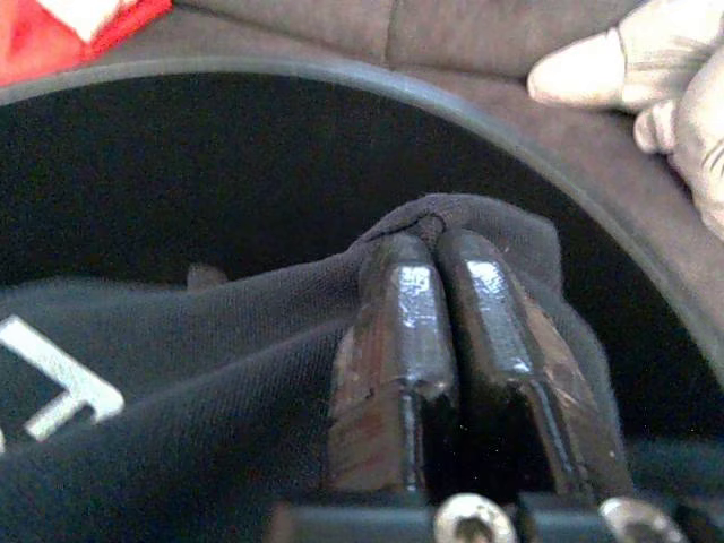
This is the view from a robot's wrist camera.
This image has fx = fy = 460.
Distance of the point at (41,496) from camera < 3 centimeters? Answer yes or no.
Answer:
No.
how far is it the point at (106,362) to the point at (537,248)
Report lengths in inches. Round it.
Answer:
4 inches.
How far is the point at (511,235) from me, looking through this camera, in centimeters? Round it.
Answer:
11 centimeters.
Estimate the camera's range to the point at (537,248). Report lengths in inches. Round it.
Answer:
4 inches.
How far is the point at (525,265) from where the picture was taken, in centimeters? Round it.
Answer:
11 centimeters.
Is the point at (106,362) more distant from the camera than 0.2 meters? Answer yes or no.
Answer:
No.
